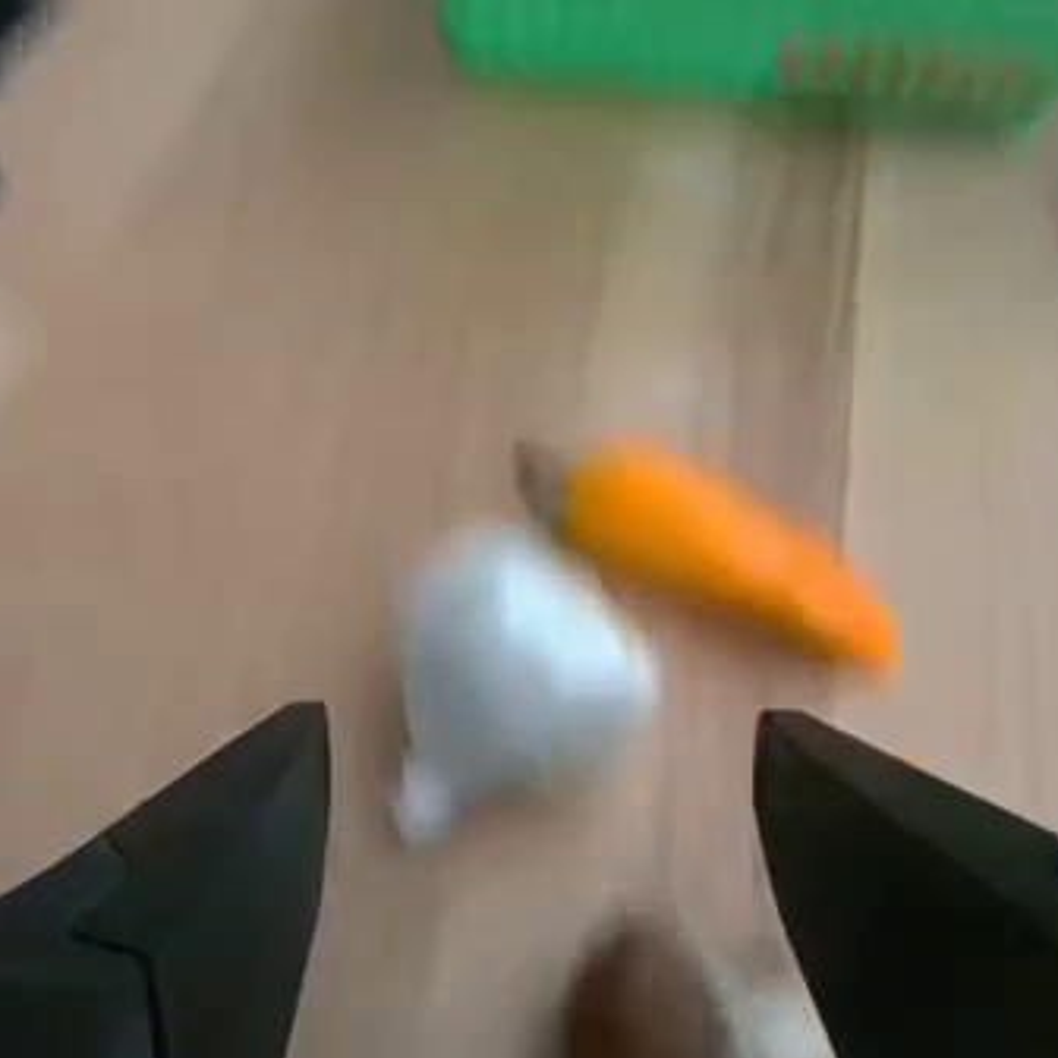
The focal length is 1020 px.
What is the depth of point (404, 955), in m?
0.126
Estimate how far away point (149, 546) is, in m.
0.156
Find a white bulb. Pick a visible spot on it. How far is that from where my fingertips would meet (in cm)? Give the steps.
Where the fingertips would meet: at (557, 744), depth ≈ 10.9 cm
White bulb: at (530, 681), depth ≈ 12.0 cm
Forward = object depth − fingertip depth = 12.0 − 10.9 = 1.1 cm
Right of the fingertips ≈ -0.2 cm
Down from the fingertips ≈ -0.5 cm
Straight-line distance = √(forward² + right² + down²) = √(1.1² + (-0.2)² + (-0.5)²) = 1.2 cm
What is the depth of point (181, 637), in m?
0.148
